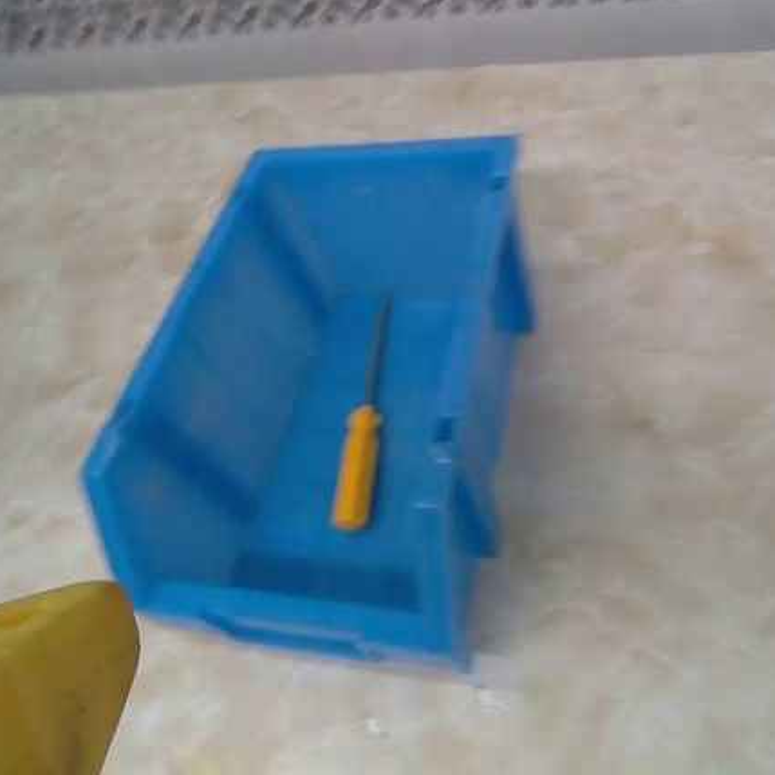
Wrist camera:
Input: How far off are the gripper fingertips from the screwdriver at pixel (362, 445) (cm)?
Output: about 29.3 cm
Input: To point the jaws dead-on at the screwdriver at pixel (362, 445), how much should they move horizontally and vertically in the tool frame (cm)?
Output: left: 6.3 cm, down: 13.8 cm
